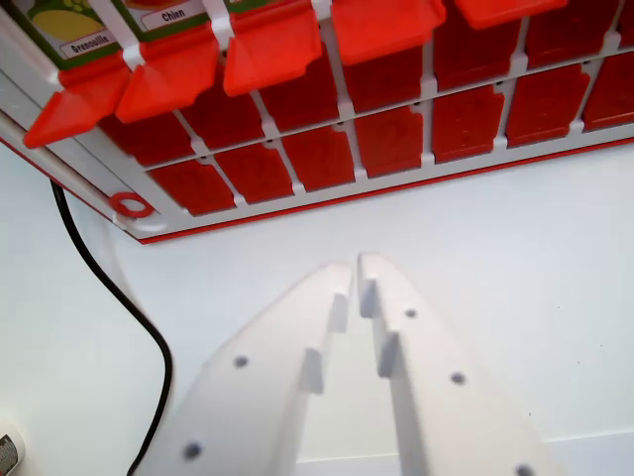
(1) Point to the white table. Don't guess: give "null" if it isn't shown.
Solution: (535, 258)
